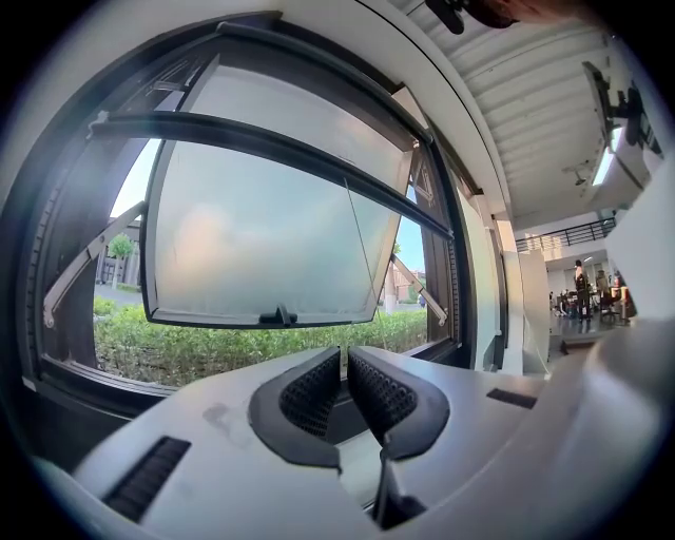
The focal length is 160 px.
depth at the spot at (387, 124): 18.1 inches
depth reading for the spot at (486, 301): 41.9 inches
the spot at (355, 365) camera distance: 3.5 inches
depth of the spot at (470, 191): 68.7 inches
